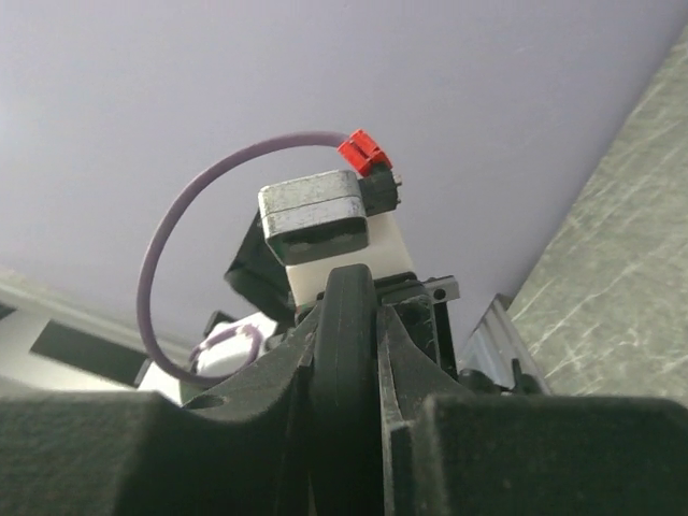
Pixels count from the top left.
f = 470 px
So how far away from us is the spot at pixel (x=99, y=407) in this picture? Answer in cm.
3.7 centimeters
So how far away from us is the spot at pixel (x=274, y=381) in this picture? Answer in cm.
8.6 centimeters
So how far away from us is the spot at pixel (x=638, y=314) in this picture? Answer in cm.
46.9 centimeters
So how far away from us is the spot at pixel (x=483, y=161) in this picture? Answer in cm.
69.4 centimeters
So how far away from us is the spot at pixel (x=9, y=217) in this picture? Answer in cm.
76.0 centimeters
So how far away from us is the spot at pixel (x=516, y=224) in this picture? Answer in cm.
73.0 centimeters
